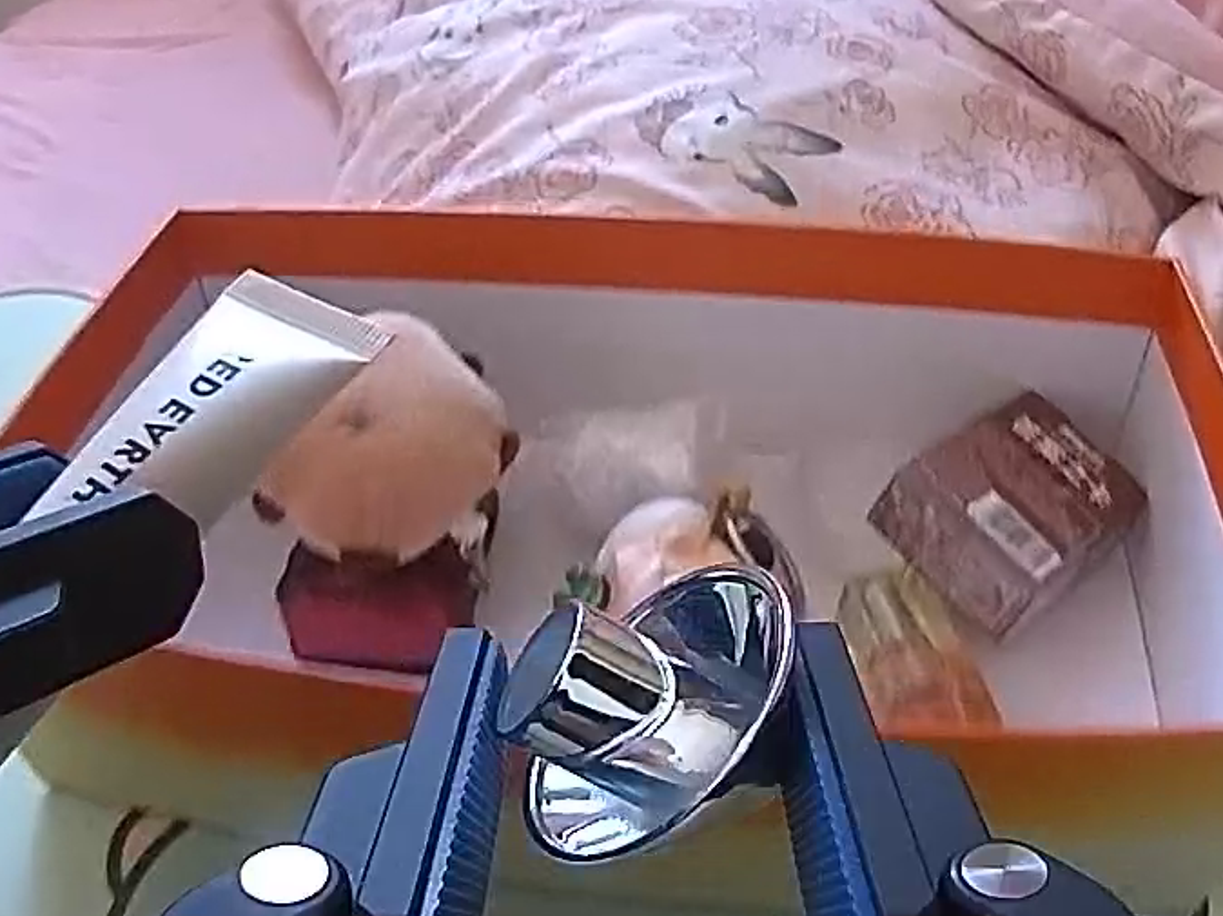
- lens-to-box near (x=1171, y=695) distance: 20.8 cm
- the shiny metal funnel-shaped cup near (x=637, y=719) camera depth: 10.8 cm
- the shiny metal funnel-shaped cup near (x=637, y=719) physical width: 2.7 cm
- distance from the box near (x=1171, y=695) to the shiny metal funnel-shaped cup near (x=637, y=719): 15.3 cm
